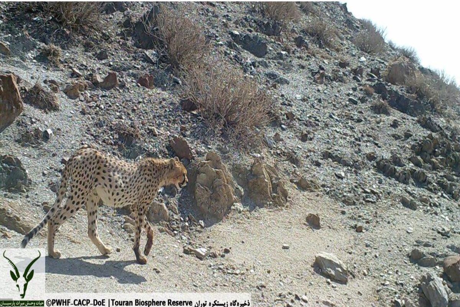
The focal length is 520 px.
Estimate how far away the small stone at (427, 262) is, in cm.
922.7
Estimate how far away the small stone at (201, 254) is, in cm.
820.3
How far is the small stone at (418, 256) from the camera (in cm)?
946.1
